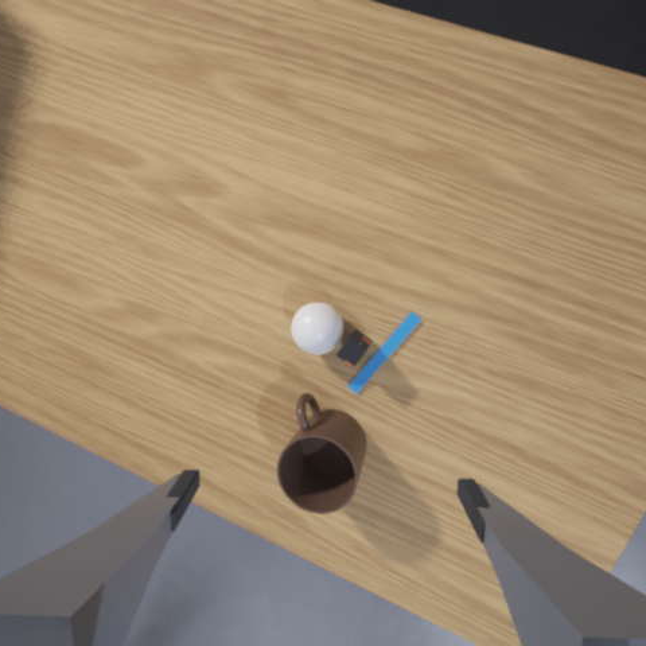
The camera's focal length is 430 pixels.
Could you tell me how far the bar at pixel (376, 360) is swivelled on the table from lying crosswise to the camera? about 51 degrees
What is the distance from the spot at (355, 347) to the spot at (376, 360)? about 5.6 cm
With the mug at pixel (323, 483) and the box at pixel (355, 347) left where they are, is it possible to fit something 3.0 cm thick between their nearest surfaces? yes
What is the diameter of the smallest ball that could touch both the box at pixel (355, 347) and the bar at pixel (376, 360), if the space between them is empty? about 1.0 cm
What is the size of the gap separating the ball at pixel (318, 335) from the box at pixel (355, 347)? about 0.6 cm
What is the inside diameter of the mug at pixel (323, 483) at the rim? about 7.9 cm
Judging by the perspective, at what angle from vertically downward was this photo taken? about 14 degrees
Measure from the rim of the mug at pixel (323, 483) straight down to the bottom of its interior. about 8.1 cm
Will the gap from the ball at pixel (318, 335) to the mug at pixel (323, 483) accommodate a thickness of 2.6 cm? yes
